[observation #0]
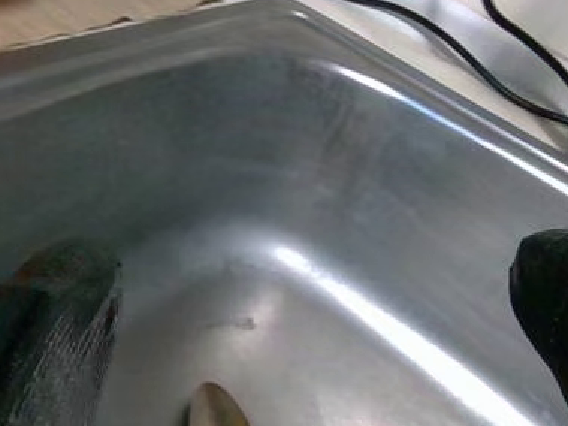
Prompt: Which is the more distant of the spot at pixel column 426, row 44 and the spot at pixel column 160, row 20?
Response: spot at pixel column 426, row 44

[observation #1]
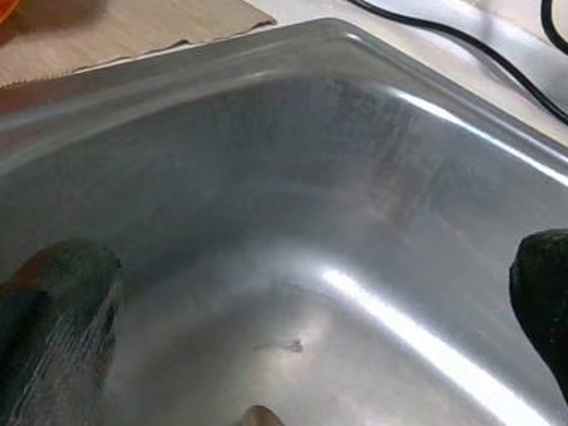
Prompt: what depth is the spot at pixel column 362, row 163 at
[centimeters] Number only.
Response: 43

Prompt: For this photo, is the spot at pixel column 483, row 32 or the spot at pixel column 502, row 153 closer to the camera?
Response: spot at pixel column 502, row 153

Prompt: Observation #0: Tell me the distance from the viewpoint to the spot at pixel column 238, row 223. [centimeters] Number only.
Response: 47

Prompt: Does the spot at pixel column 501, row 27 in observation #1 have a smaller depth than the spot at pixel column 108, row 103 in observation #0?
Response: no

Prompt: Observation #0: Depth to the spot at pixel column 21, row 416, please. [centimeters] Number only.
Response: 6

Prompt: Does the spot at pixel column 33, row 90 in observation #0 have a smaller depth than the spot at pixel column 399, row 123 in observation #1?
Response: yes

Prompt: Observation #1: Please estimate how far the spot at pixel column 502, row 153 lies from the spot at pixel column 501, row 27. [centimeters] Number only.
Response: 13

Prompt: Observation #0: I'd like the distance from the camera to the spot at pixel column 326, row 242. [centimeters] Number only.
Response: 48

